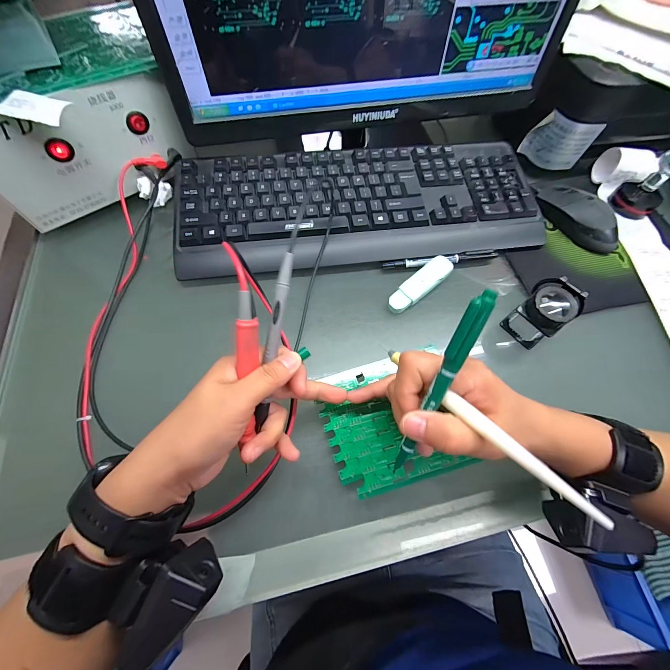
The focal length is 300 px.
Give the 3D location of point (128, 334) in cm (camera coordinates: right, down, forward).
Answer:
(-21.8, 0.0, 31.1)

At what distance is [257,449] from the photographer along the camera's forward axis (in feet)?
0.660

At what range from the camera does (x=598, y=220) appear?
36.9 cm

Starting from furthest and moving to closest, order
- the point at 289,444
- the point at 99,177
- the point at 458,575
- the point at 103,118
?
the point at 458,575
the point at 99,177
the point at 103,118
the point at 289,444

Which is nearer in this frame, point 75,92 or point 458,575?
point 75,92

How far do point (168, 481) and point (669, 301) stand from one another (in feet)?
1.750

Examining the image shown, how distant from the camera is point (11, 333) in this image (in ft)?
0.977

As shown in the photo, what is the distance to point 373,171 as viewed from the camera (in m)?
0.368

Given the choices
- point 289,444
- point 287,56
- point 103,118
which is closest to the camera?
point 289,444

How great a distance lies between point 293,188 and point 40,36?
0.806 feet

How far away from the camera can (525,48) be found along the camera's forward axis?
343mm

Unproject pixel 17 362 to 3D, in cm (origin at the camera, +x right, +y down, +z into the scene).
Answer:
(-31.6, 2.7, 29.3)

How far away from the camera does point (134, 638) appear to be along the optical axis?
169 millimetres

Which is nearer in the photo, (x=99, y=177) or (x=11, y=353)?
(x=11, y=353)

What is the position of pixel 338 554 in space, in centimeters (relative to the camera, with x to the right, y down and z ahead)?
(0.3, 17.3, 23.2)

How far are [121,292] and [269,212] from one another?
18.4 cm

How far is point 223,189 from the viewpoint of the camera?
0.345m

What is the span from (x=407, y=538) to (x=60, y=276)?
471 mm

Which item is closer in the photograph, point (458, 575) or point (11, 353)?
point (11, 353)

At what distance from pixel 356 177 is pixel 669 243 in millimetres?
422

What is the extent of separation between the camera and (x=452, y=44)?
12.69 inches

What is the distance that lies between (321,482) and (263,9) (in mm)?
428

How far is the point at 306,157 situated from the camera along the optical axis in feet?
1.215
